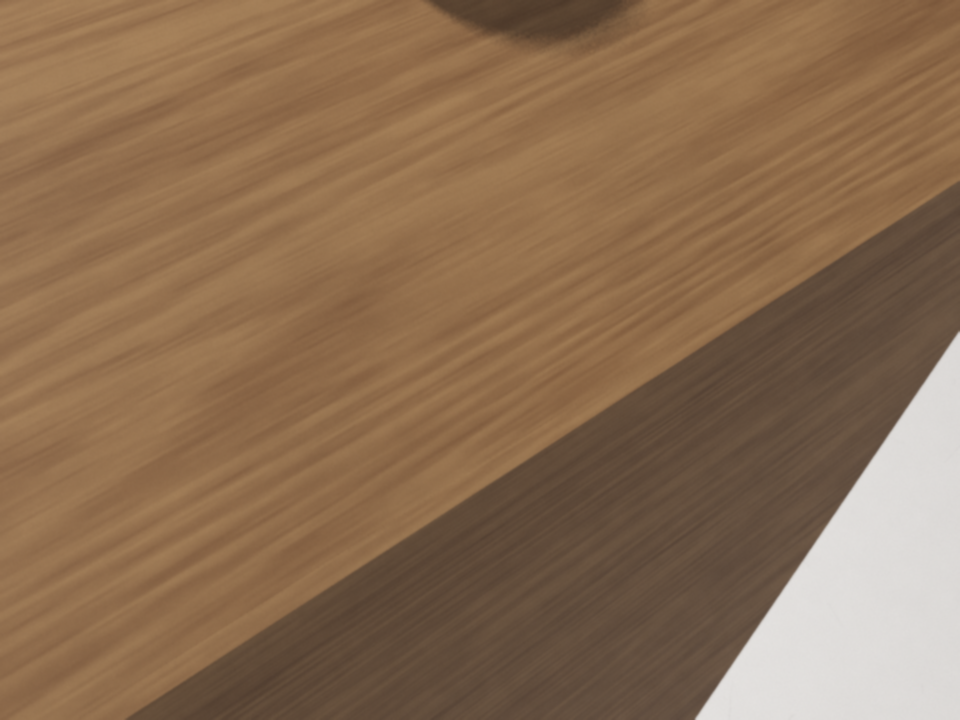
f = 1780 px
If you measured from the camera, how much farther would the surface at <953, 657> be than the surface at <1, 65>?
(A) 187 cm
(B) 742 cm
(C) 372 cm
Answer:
A
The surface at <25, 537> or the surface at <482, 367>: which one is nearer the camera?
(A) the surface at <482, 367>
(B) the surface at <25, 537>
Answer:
B
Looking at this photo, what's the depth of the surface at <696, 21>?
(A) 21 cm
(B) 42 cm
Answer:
B
